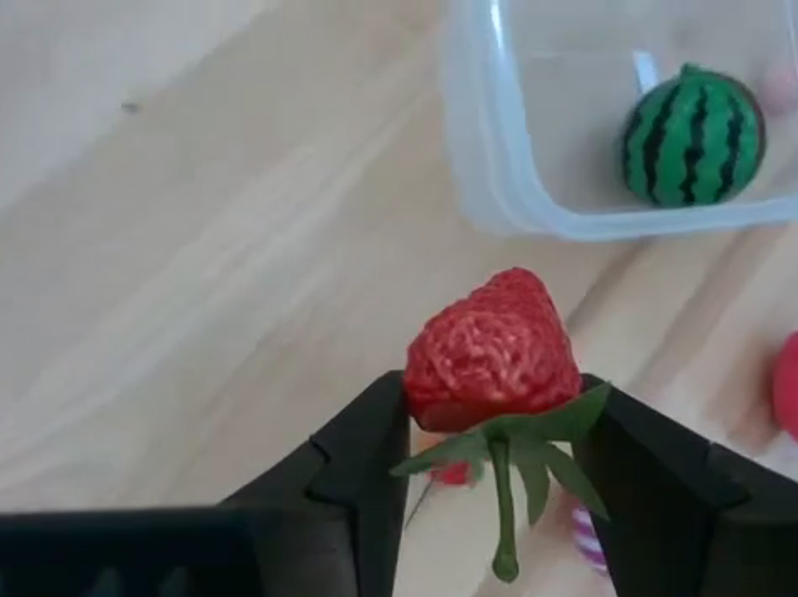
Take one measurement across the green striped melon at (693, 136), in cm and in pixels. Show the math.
Physical size ~ 5.7 cm
Opposite edges: (622, 136), (763, 136)
Size in pixels = 763 - 622 = 141 px
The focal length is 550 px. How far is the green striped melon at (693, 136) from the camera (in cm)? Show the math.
Depth = focal length * physical size / size in pixels = 550 * 5.7 / 141 = 22.2 cm
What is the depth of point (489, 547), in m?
0.24
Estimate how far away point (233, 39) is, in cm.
21.4
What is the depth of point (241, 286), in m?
0.21
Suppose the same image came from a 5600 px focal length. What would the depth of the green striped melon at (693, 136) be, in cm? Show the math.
Depth = focal length * physical size / size in pixels = 5600 * 5.7 / 141 = 226.4 cm
